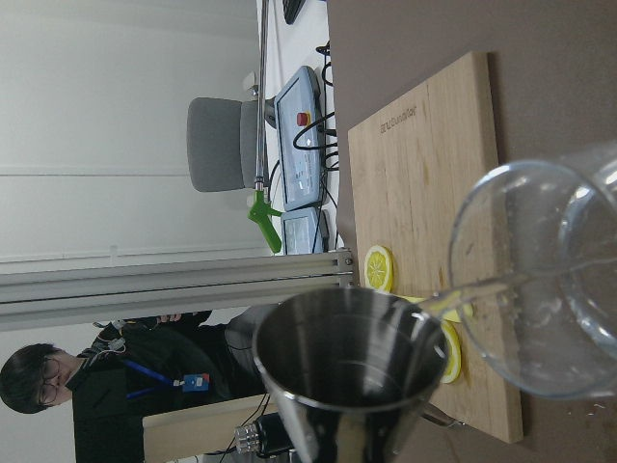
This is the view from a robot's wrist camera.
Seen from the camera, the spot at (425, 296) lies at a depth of 45 centimetres.
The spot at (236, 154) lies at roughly 215 centimetres from the camera.
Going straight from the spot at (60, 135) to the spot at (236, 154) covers 93 centimetres.
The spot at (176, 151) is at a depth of 247 centimetres.
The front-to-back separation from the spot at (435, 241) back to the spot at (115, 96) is 195 centimetres.
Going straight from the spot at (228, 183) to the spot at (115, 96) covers 85 centimetres.
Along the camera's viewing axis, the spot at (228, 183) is 214 centimetres out.
